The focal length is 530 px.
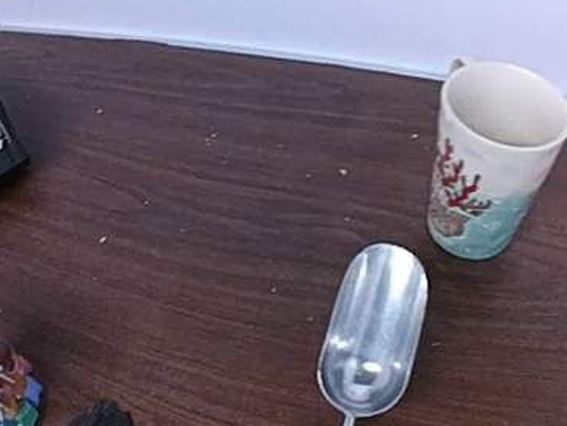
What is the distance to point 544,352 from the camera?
35.8cm

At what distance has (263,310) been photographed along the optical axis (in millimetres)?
402

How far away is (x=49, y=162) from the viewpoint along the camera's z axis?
51.6 centimetres

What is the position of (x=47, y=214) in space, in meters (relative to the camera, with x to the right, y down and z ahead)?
(-0.223, 0.006, 0.472)

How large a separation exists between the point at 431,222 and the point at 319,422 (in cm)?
18.4

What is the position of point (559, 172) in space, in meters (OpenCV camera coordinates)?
(0.267, -0.036, 0.467)

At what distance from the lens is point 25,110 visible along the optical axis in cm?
57.2

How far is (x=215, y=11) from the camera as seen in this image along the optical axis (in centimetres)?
61.3

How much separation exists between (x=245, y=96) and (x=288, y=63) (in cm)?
7.5

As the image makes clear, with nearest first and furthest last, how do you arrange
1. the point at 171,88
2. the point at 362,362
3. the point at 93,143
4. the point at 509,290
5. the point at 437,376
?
the point at 362,362, the point at 437,376, the point at 509,290, the point at 93,143, the point at 171,88

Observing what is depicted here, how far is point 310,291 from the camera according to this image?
41.0cm

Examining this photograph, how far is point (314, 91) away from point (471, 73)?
231mm

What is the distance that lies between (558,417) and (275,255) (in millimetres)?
252

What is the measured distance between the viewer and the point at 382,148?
50.2 centimetres

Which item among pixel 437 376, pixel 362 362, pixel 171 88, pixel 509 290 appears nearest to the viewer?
pixel 362 362

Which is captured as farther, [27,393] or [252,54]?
[252,54]

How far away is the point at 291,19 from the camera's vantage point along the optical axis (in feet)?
1.940

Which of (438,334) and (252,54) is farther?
(252,54)

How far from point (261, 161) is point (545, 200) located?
0.269m

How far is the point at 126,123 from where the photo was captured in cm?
54.7

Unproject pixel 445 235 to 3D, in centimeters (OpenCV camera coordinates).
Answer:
(12.8, 1.9, 41.0)

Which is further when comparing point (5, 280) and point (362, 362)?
point (5, 280)

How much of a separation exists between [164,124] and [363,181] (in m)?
0.216
